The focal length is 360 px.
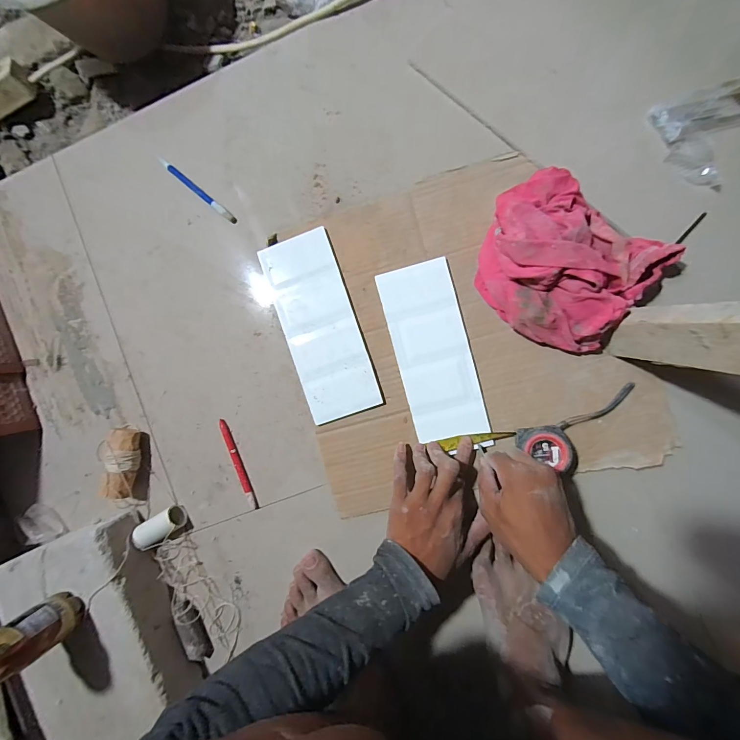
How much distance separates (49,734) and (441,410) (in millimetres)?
618

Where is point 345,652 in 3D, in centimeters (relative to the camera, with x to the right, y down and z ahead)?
(-2.2, 25.6, 32.2)

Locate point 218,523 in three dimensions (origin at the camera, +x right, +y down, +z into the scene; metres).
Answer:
(-0.214, 0.217, 0.501)

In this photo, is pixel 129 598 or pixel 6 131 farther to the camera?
pixel 6 131

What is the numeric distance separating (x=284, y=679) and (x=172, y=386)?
0.383 metres

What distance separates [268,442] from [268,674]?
0.841 ft

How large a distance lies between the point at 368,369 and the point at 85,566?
429 millimetres

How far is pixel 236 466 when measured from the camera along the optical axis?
1.628 feet

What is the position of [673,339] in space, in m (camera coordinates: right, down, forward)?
(0.297, -0.030, 0.348)

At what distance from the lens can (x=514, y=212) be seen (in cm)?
38.7

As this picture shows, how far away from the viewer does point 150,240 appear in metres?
0.507

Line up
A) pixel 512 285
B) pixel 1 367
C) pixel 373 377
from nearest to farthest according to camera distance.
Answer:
pixel 512 285, pixel 373 377, pixel 1 367

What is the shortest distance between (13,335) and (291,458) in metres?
0.465

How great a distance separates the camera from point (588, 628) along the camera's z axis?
311mm

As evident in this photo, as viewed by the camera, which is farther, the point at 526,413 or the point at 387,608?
the point at 526,413

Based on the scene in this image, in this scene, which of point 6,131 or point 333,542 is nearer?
point 333,542

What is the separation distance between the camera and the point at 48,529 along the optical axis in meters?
0.517

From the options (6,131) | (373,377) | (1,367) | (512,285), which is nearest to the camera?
(512,285)

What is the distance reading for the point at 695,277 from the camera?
1.395 feet

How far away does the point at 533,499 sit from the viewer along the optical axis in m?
0.347

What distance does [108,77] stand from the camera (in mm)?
580

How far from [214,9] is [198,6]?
2.3 cm

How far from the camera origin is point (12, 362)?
1.726 ft
